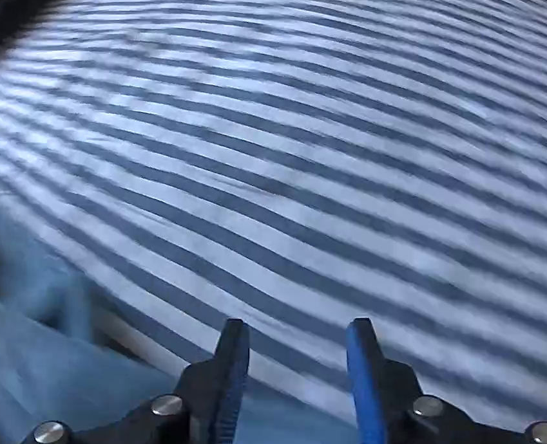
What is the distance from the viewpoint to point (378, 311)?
0.190 metres

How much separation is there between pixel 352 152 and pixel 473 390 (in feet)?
0.516

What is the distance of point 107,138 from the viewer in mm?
294

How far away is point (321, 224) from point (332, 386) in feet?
0.292

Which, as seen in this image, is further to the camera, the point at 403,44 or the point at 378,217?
the point at 403,44

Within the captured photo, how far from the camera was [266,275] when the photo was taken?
210mm

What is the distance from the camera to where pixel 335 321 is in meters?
0.192

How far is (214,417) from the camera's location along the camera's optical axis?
7.6cm

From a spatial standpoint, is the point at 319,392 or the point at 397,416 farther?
the point at 319,392

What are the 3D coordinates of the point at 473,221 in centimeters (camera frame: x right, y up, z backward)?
(11.3, 0.1, -20.5)

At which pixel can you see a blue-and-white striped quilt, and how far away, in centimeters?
(392, 141), 24.4 centimeters

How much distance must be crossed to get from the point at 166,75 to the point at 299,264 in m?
0.218

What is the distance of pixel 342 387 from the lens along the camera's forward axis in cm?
17.4

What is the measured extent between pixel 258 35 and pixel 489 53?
0.209 meters

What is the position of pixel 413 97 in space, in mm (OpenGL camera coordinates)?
(99, 89, -262)

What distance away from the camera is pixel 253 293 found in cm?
20.6

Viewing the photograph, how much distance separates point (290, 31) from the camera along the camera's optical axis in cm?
33.1

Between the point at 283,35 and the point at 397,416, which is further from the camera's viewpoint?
the point at 283,35

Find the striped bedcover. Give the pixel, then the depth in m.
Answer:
(359, 141), 0.248 m
